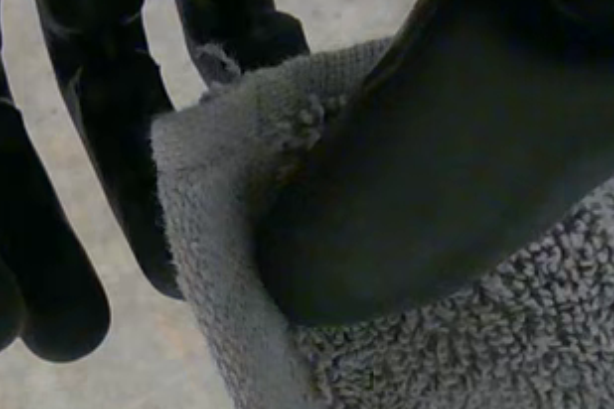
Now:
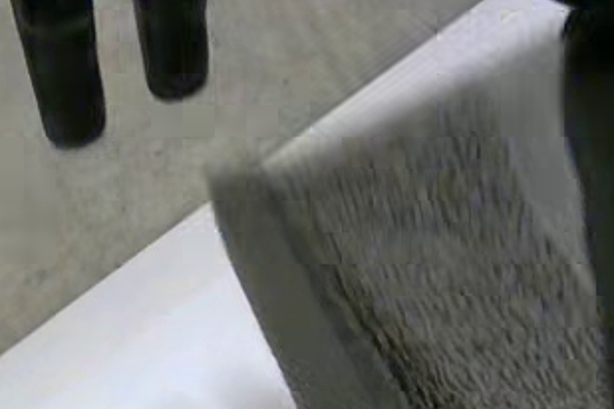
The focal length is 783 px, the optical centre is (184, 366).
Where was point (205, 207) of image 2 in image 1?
hidden
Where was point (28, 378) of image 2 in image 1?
out of view
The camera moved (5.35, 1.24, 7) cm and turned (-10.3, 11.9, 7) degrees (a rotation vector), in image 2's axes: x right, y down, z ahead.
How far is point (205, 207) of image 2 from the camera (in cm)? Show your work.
In image 1: hidden, so can't triangulate
Depth: about 56.5 cm
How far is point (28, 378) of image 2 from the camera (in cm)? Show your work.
In image 1: out of view, so can't triangulate
Depth: about 47.2 cm
